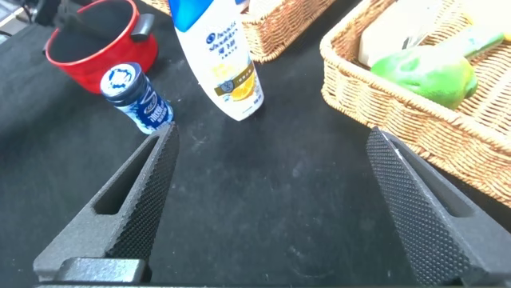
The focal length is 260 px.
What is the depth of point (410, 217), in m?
0.092
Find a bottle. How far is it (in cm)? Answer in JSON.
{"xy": [206, 22], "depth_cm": 20.6}
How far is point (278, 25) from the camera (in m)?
0.318
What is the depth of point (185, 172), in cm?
29.3
